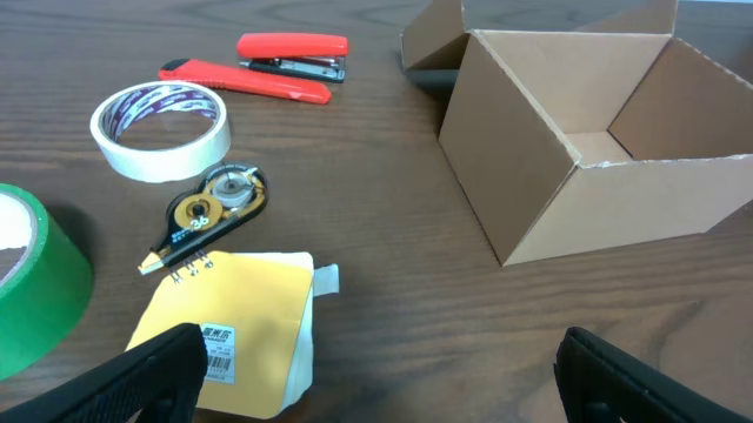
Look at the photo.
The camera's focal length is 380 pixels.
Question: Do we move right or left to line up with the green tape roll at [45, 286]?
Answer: left

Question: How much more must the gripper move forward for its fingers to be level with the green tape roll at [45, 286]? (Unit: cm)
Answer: 7.7 cm

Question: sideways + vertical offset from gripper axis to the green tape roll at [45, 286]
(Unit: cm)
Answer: left by 16.2 cm, down by 4.1 cm

